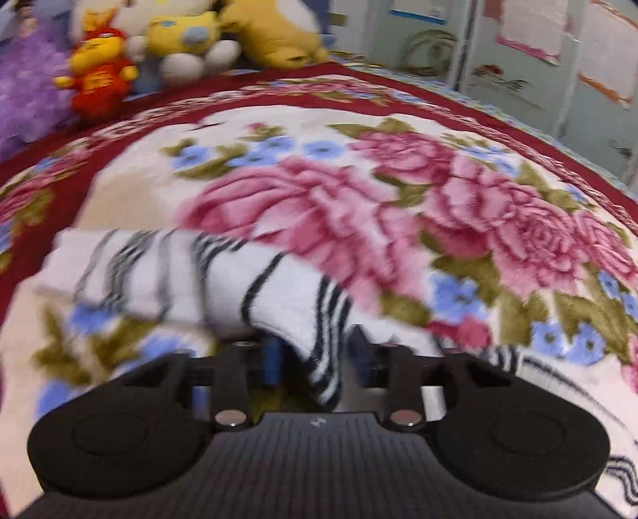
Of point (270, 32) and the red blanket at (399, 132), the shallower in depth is the red blanket at (399, 132).
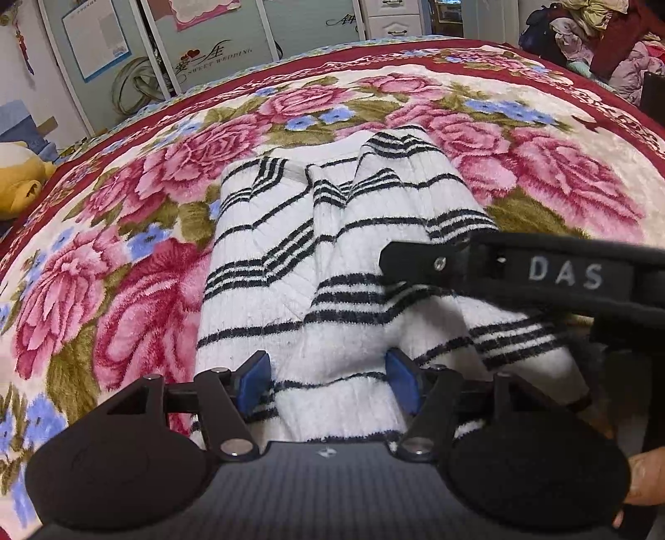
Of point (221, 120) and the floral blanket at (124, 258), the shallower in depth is the floral blanket at (124, 258).
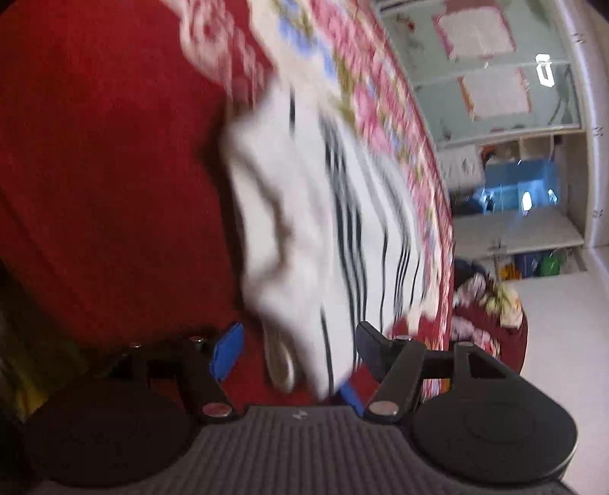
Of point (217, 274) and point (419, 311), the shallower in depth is point (217, 274).
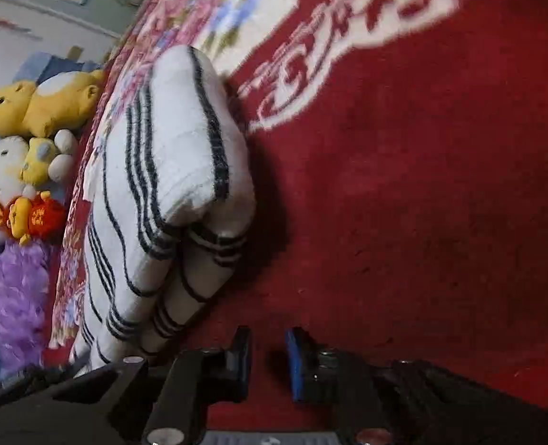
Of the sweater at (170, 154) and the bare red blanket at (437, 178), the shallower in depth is the bare red blanket.
